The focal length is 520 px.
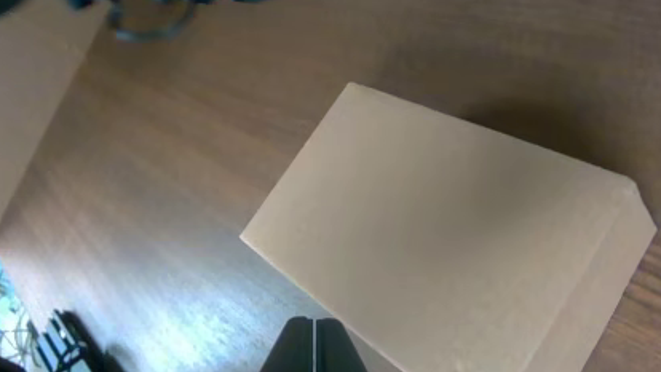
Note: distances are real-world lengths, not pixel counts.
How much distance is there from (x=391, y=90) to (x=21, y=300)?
2.198 ft

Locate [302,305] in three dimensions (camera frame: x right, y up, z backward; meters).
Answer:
(-0.025, -0.105, -0.467)

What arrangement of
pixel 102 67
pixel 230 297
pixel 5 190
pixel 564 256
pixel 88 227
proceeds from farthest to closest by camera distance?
1. pixel 5 190
2. pixel 102 67
3. pixel 88 227
4. pixel 230 297
5. pixel 564 256

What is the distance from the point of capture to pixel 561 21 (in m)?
0.396

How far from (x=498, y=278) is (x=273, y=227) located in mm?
154

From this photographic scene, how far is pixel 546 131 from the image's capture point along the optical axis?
0.379 metres

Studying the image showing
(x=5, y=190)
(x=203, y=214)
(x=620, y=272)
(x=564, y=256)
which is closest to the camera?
(x=564, y=256)

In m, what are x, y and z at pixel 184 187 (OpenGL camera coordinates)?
(-0.176, -0.002, -0.623)

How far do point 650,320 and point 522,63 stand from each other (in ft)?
0.662

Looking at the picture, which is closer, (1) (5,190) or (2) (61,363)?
(2) (61,363)

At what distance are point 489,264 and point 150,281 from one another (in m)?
0.450

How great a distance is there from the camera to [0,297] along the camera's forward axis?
8.348 ft

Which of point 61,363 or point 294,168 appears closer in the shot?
point 294,168

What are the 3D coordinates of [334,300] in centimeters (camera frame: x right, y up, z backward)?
(0.2, -6.8, -31.6)

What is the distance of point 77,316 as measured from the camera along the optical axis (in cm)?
67.9

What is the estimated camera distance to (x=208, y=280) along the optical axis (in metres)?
0.549

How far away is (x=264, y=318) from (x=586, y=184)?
0.323 meters

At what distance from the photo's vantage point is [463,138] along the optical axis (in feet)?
0.991

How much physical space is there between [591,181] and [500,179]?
4.4 centimetres

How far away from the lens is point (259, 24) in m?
0.630

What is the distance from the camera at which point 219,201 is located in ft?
1.887

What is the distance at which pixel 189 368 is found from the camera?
20.73 inches

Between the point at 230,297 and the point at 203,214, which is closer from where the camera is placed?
the point at 230,297
